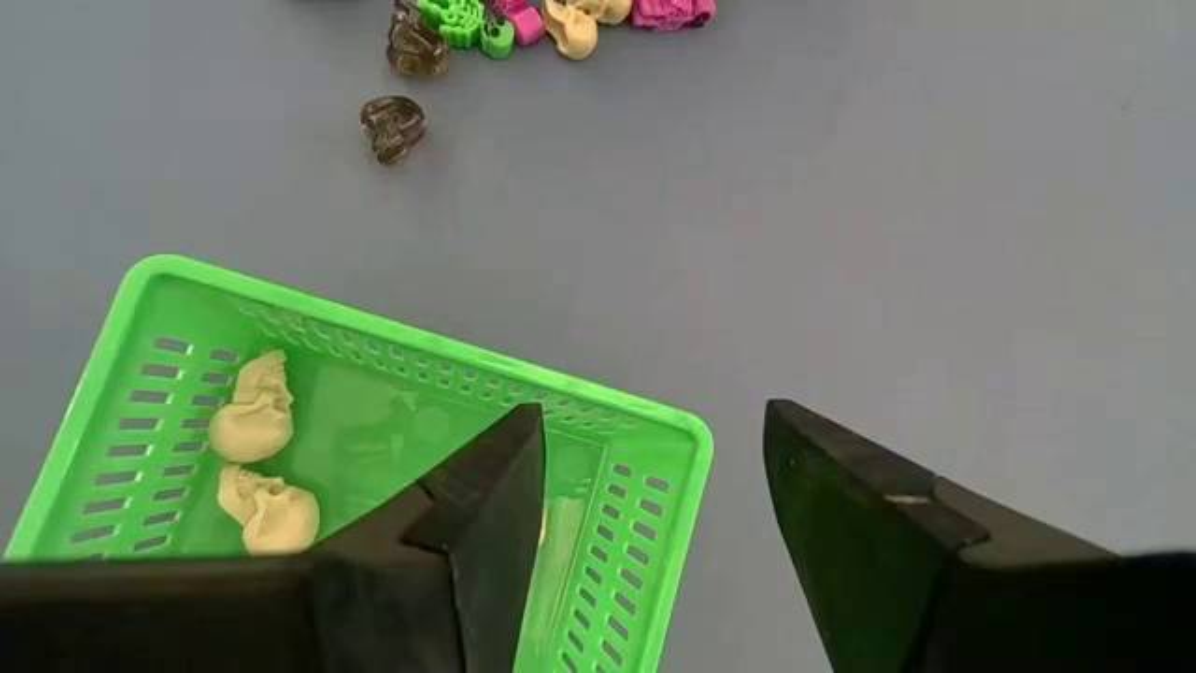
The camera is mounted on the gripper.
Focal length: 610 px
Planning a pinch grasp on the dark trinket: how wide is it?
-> 2.2 cm
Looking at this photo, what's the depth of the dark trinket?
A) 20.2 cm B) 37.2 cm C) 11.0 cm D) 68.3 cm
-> A
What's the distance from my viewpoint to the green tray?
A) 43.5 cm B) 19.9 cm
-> B
